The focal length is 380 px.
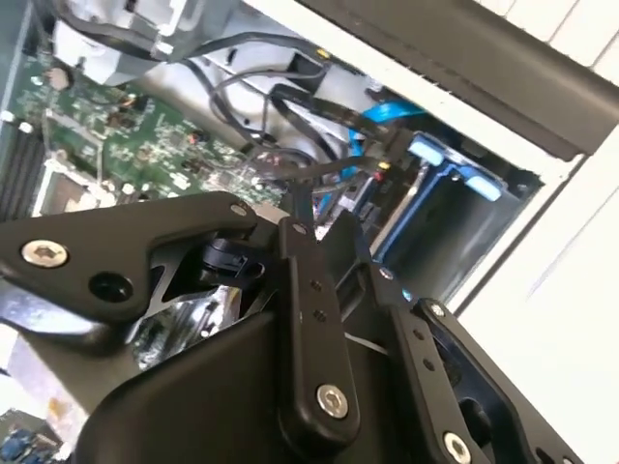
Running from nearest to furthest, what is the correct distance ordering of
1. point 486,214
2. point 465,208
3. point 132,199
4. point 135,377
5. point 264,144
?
point 135,377
point 486,214
point 465,208
point 264,144
point 132,199

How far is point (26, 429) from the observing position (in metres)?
0.339

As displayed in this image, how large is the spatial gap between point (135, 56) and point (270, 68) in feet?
0.337

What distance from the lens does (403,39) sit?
164 millimetres

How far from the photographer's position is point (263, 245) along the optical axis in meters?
0.114

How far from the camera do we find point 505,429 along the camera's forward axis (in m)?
0.085

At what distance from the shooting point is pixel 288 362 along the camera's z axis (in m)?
0.071

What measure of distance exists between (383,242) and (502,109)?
3.58 inches

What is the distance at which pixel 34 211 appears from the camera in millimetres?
405

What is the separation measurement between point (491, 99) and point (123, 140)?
12.92 inches

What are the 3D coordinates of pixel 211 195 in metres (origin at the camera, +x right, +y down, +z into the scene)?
(-0.028, -0.010, 0.113)

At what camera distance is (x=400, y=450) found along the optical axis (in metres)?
0.070

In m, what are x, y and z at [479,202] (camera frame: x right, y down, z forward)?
(0.109, -0.018, 0.244)

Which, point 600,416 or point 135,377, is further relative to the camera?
point 600,416

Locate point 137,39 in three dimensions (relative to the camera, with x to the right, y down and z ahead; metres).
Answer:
(-0.100, -0.112, 0.222)

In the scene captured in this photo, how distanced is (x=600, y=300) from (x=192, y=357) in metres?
0.389

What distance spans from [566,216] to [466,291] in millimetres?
199

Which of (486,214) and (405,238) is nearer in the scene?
(486,214)

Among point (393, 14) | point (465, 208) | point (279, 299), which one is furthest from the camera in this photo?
point (465, 208)

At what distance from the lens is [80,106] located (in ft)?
1.199

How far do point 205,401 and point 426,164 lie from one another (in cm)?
16.5

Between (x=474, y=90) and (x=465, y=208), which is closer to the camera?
(x=474, y=90)

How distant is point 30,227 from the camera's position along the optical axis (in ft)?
0.234
